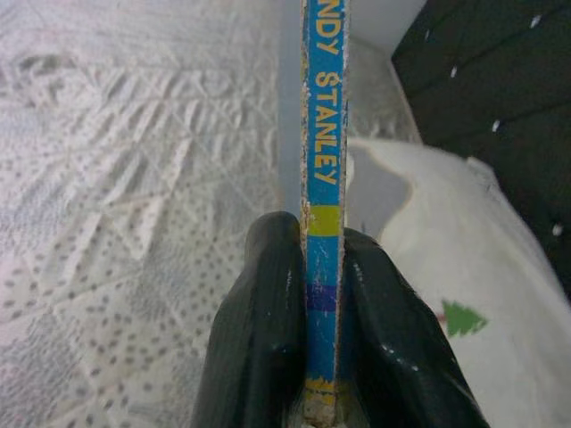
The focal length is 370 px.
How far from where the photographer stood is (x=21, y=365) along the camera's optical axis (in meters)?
0.314

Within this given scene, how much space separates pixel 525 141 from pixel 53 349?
78.1 cm

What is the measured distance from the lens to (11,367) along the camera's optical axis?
310mm

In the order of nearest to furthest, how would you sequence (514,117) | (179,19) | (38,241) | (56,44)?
(38,241) → (56,44) → (514,117) → (179,19)

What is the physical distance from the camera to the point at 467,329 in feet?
1.239

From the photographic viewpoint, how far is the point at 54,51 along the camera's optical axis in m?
0.583

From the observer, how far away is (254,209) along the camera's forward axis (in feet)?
1.819

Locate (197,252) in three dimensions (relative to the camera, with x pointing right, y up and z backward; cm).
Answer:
(-11.7, -4.9, -46.1)

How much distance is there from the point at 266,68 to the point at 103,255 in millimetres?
623

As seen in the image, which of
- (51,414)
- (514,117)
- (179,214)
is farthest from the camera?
(514,117)

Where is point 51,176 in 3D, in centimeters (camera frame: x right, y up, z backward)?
(-29.1, 4.7, -43.9)

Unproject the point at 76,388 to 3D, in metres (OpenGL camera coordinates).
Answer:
(-0.189, -0.154, -0.320)

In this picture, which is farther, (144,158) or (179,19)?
(179,19)

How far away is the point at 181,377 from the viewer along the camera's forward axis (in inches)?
14.27

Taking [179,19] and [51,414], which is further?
[179,19]

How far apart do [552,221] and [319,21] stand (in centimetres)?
66.3

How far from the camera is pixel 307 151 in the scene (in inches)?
2.85

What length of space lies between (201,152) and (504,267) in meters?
0.456

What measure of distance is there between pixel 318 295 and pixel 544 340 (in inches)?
16.88

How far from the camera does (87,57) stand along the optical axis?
0.608 m

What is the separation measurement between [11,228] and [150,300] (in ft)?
0.535

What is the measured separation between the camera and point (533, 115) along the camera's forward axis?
2.206 feet
